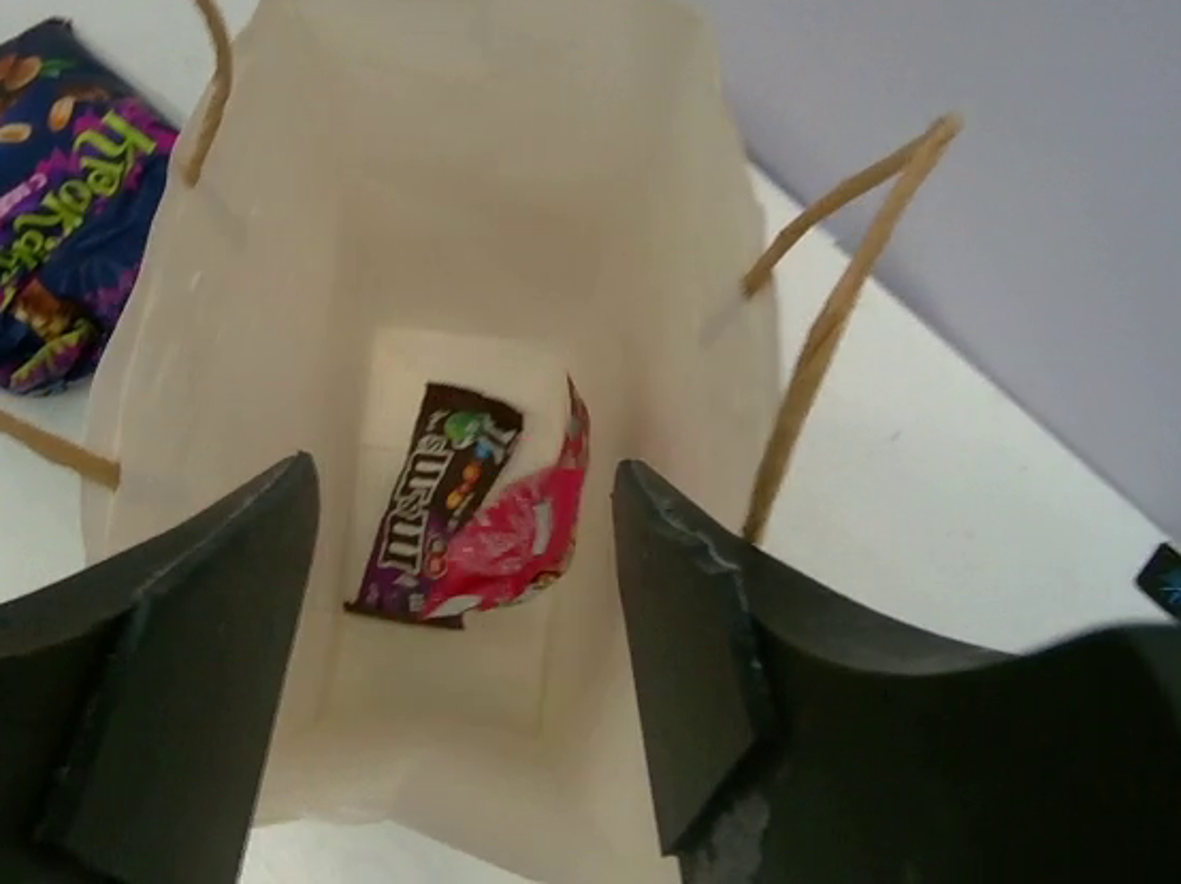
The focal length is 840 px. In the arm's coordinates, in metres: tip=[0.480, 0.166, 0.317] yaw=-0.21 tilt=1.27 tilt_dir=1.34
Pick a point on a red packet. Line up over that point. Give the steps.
Red packet: at (531, 525)
Where the gripper would land: (446, 628)
Offset right in the image ≈ 0.041 m
Offset up in the image ≈ 0.050 m
Image right, in the arm's axes = (cos(yaw), sin(yaw)) = (cos(-0.21), sin(-0.21)) = (0.978, -0.208)
Image up, in the arm's axes = (-sin(yaw), cos(yaw)) = (0.208, 0.978)
Move = offset right · image right + offset up · image up = 0.041 · (0.978, -0.208) + 0.050 · (0.208, 0.978) = (0.050, 0.040) m
Target = tip + move = (0.480, 0.166) + (0.050, 0.040) = (0.530, 0.206) m
Distance to move = √(0.050² + 0.040²) = 0.064 m
Lined up to begin with (within 0.02 m)? 0.064 ≥ 0.02, so no
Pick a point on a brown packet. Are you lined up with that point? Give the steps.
Brown packet: at (431, 497)
Where the gripper would land: (446, 628)
Offset right in the image ≈ -0.010 m
Offset up in the image ≈ 0.062 m
Image right, in the arm's axes = (cos(yaw), sin(yaw)) = (cos(-0.21), sin(-0.21)) = (0.978, -0.208)
Image up, in the arm's axes = (-sin(yaw), cos(yaw)) = (0.208, 0.978)
Move = offset right · image right + offset up · image up = -0.010 · (0.978, -0.208) + 0.062 · (0.208, 0.978) = (0.003, 0.063) m
Target = tip + move = (0.480, 0.166) + (0.003, 0.063) = (0.483, 0.229) m
Distance to move = √(0.003² + 0.063²) = 0.063 m
Lined up (within 0.02 m)? 0.063 ≥ 0.02, so no
